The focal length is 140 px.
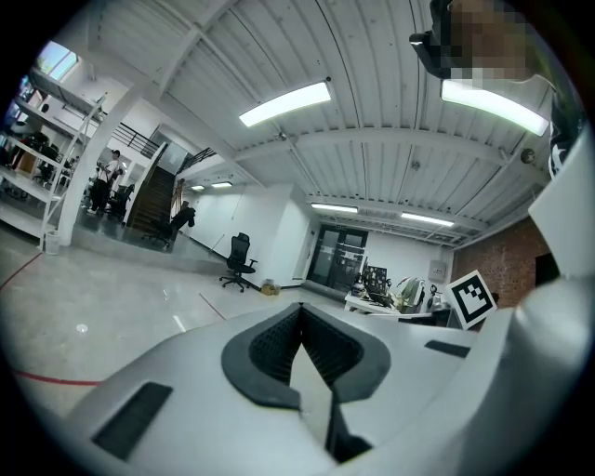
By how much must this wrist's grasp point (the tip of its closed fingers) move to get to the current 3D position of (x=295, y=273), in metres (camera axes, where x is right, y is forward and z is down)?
(-0.086, 4.350, 1.129)

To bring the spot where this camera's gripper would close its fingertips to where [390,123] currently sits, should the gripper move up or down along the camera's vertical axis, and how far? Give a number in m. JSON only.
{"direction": "up", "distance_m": 1.481}

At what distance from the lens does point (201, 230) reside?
4.84 metres

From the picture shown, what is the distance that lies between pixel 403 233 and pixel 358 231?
1.52 meters

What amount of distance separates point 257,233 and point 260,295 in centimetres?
151.5

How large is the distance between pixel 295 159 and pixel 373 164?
1.46 meters

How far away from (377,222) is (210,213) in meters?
5.83

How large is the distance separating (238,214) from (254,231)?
99.5cm

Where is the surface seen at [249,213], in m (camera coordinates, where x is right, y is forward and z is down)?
(-1.360, 3.831, -0.685)

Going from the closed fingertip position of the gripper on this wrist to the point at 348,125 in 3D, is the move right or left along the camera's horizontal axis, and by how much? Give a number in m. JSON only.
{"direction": "right", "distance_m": 0.676}

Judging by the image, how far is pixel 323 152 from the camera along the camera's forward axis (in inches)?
86.70

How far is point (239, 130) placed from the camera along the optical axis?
2094mm

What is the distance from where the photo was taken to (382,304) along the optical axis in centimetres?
134.0

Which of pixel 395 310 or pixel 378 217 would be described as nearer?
pixel 395 310

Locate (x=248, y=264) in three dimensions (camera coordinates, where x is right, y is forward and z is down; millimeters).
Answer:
(-1224, 3372, 680)

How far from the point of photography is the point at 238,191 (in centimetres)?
437.0

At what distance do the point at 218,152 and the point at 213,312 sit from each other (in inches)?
118.32

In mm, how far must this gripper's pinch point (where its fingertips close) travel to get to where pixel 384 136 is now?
2094

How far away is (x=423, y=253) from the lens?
3.67 meters

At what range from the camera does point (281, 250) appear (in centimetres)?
352.1

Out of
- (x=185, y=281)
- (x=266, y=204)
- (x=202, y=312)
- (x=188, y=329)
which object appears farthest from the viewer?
(x=266, y=204)

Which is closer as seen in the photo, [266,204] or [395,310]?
[395,310]

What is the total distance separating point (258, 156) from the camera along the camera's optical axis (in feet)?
8.96

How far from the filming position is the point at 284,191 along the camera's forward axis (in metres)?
3.48

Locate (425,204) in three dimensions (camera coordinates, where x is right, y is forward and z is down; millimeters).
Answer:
(2829, 2431, -721)

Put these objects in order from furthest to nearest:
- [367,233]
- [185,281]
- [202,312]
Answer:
[367,233], [185,281], [202,312]

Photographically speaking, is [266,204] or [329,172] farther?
[266,204]
